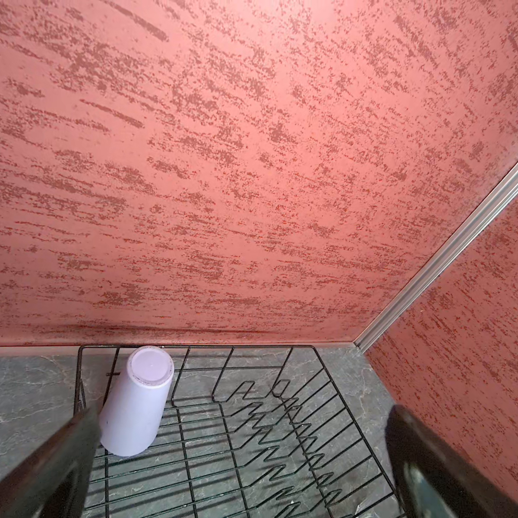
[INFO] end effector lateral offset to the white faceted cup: 0.131 m to the left.
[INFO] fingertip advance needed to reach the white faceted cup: 0.187 m.
